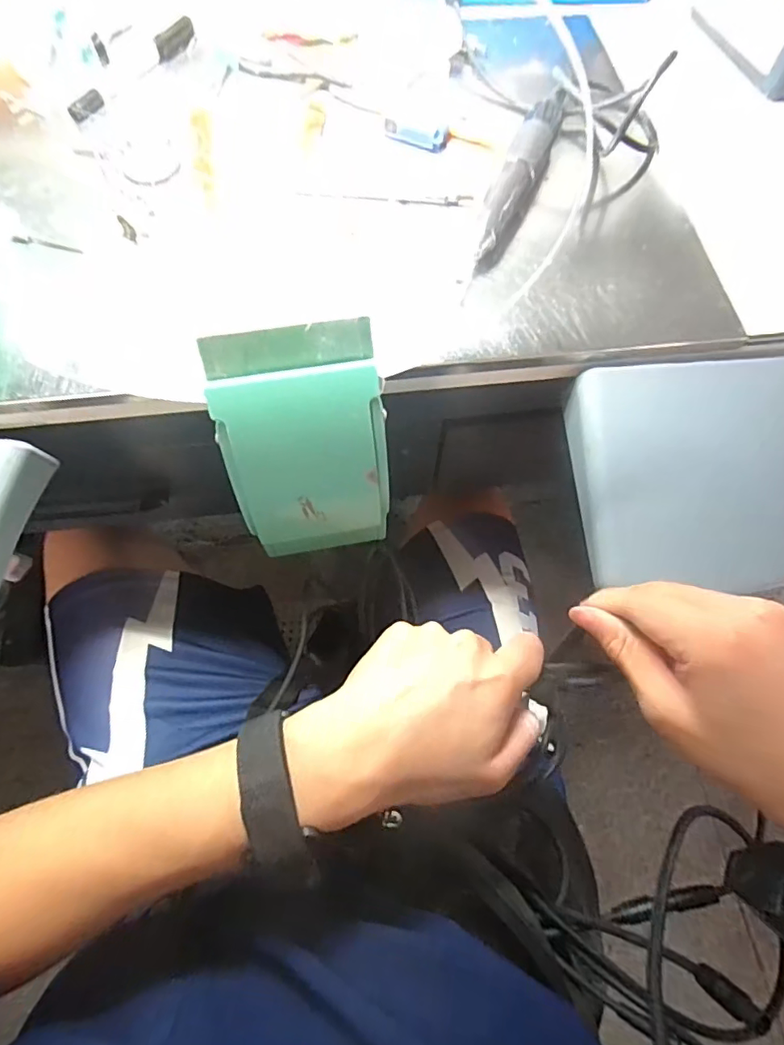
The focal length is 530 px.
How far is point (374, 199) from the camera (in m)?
0.354
